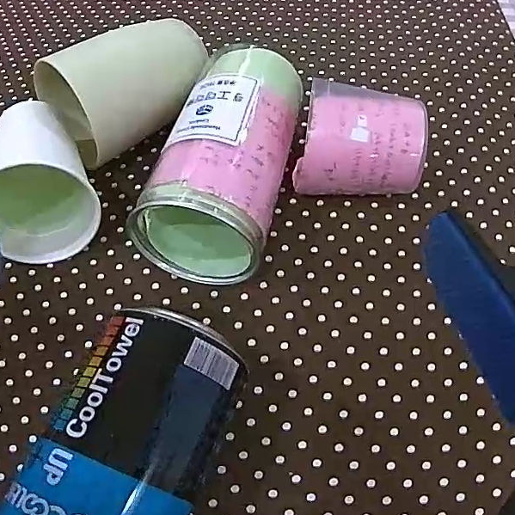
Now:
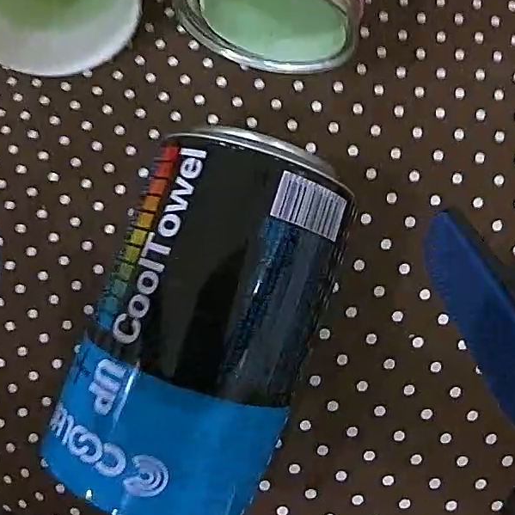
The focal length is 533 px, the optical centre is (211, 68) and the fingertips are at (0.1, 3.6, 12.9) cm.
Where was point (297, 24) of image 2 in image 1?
[216, 248]
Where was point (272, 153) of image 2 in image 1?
[191, 327]
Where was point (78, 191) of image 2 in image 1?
[34, 350]
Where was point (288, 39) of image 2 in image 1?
[209, 258]
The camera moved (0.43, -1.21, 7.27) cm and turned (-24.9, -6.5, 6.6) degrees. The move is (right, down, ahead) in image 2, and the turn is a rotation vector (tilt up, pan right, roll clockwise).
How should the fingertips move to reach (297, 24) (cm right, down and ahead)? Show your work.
Match in image 1: (216, 248)
Lens distortion: too large to triangulate
Depth by eye ≈ 20.7 cm
Right of the camera = (x - centre x) * depth / focal length = (297 - 211) * 20.7 / 533 = 3.3 cm
Down from the camera = (y - centre y) * depth / focal length = (24 - 68) * 20.7 / 533 = -1.7 cm
Offset = (right, down, depth) - fingertips = (3.3, -1.7, 20.7) - (0.1, 3.6, 12.9) = (3.2, -5.3, 7.8) cm
Between the fingers? no
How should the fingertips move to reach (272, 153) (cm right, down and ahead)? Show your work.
Match in image 1: (191, 327)
Lens distortion: too large to triangulate
Depth by eye ≈ 13.7 cm
Right of the camera = (x - centre x) * depth / focal length = (272 - 211) * 13.7 / 533 = 1.6 cm
Down from the camera = (y - centre y) * depth / focal length = (153 - 68) * 13.7 / 533 = 2.2 cm
Offset = (right, down, depth) - fingertips = (1.6, 2.2, 13.7) - (0.1, 3.6, 12.9) = (1.5, -1.4, 0.8) cm
Between the fingers? maybe
